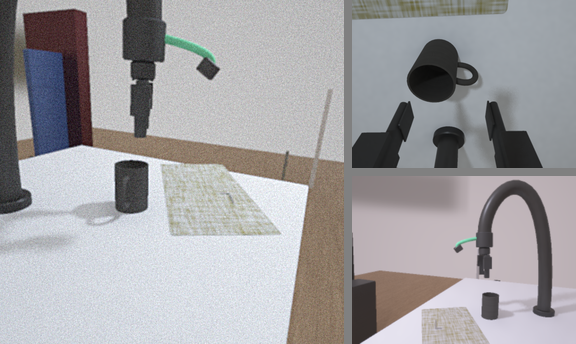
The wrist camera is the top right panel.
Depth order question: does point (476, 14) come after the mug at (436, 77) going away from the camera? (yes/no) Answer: No
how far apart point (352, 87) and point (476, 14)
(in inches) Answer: That's roughly 12.2 inches.
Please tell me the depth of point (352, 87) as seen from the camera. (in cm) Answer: I'd estimate 33.3 centimetres.
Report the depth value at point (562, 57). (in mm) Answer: 287 millimetres, roughly.
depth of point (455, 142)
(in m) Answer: Maybe 0.398 metres.
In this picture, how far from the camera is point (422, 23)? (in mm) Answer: About 253 millimetres from the camera.
